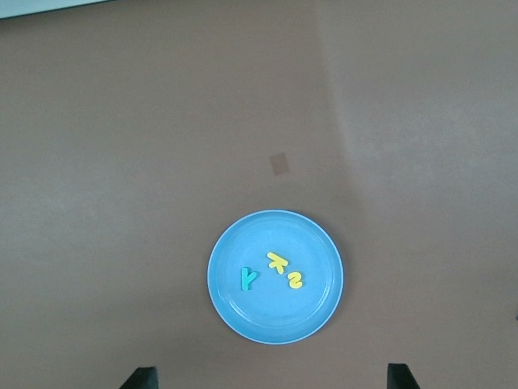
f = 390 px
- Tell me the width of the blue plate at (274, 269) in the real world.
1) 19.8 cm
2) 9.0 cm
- 1)
